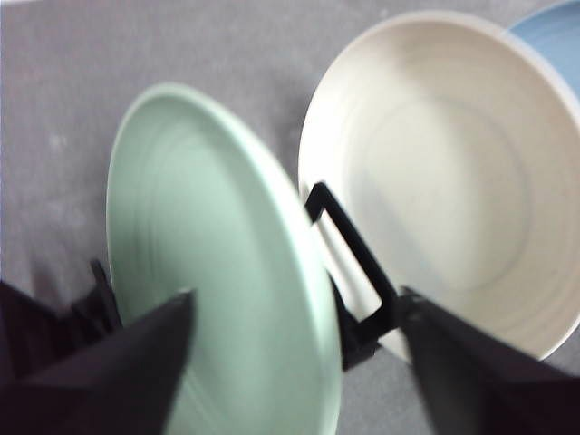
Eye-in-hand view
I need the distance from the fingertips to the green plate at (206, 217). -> 94 mm
